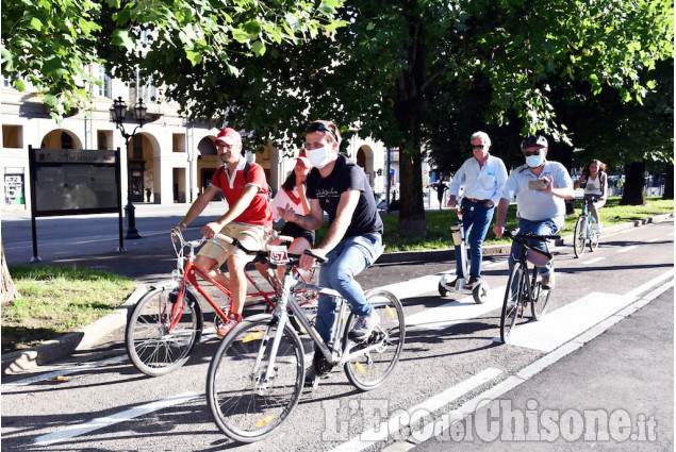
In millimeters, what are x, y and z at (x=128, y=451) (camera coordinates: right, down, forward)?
(-1204, 1295, 3234)

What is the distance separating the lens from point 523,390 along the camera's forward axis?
13.5 ft

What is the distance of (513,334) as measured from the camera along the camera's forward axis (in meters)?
5.55

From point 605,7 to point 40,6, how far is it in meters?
11.7

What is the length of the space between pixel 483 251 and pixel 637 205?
66.5 feet

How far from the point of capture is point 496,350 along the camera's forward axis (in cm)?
509

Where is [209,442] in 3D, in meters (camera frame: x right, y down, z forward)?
(-0.76, 1.28, 3.33)

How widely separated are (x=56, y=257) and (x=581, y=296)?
1013 centimetres

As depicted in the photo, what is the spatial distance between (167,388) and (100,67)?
127ft

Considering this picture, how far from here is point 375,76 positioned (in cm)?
1134

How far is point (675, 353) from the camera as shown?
16.3 feet

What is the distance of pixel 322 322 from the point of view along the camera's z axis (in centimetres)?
393

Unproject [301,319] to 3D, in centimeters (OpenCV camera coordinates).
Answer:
(-23, 59, 355)

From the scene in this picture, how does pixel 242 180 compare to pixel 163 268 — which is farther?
pixel 163 268

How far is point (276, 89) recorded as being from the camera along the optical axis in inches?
450

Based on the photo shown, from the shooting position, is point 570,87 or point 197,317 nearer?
point 197,317

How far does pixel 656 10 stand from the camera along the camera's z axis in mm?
12758

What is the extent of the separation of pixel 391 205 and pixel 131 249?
16662mm

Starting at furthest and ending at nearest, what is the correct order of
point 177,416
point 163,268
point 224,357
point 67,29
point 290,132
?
point 290,132, point 163,268, point 67,29, point 177,416, point 224,357

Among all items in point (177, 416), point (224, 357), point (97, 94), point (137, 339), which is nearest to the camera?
point (224, 357)

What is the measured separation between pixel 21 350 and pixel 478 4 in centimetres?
921

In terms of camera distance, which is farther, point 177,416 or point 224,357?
point 177,416

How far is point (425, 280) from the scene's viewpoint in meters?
8.61
